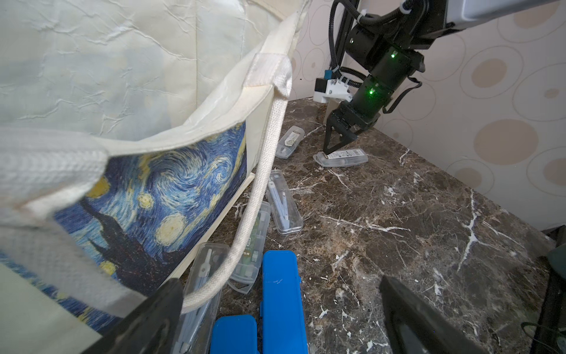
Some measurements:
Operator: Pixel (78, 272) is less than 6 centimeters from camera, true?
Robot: no
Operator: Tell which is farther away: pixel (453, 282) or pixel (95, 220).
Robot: pixel (453, 282)
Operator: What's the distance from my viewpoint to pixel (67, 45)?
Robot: 18 centimeters
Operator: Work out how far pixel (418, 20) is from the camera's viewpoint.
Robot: 27 centimeters
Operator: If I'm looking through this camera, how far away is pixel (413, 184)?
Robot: 47 centimeters
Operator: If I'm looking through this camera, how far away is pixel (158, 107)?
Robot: 28 centimeters
